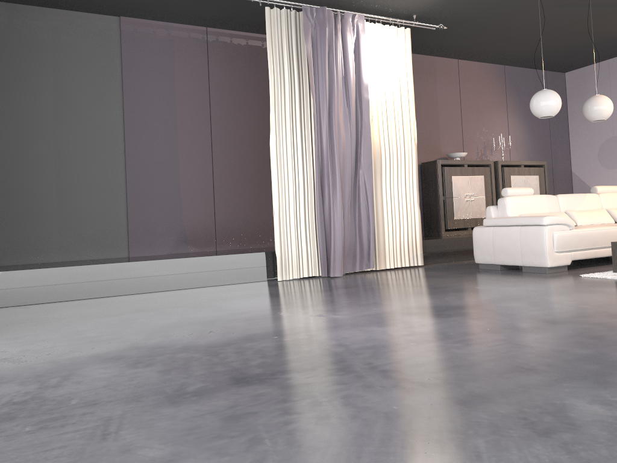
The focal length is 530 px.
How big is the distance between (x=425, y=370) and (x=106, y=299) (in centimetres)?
346

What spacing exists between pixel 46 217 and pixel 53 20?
2.10m

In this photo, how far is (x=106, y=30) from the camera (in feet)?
19.5

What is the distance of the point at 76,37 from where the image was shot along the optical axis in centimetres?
579

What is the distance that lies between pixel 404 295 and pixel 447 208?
12.4 ft

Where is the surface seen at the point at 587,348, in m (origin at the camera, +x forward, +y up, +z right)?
(2.20, -0.59, 1.15)

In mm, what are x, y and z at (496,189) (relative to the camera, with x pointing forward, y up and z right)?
(8060, 234, 2835)

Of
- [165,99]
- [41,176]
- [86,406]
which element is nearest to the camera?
[86,406]

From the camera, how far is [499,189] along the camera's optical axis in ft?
26.2

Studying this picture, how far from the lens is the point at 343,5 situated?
6009mm

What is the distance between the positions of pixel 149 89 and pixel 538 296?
15.1ft

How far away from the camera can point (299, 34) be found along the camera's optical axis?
18.8ft

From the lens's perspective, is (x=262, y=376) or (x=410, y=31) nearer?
(x=262, y=376)

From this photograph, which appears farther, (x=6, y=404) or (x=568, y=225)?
(x=568, y=225)

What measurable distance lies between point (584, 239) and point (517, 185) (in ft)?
10.3

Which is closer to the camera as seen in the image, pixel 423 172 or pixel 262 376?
pixel 262 376

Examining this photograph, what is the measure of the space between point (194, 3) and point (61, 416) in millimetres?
4981

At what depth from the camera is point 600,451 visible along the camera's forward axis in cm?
126

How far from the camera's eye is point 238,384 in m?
1.94

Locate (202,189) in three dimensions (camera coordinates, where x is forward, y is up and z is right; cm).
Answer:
(632, 18, -125)

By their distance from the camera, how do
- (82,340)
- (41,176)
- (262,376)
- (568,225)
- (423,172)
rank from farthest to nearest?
(423,172), (41,176), (568,225), (82,340), (262,376)

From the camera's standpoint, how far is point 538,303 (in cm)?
335

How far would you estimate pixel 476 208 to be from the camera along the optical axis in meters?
7.74
